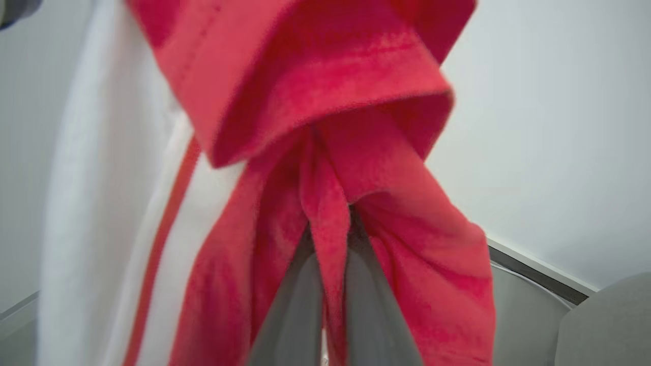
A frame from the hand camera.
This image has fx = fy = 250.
the spot at pixel (529,132) z-depth: 439 mm
camera-to-spot at pixel (515,176) distance: 484 mm
the spot at pixel (543,195) distance to camera: 463 mm
distance from camera to the spot at pixel (578,216): 437 mm
the spot at pixel (464,149) depth: 531 mm
Euclidean the spot at pixel (546,258)–the spot at pixel (464,149): 282 mm
the spot at pixel (459,56) z distance from camera: 464 mm
viewer distance to the spot at pixel (546,258): 504 mm
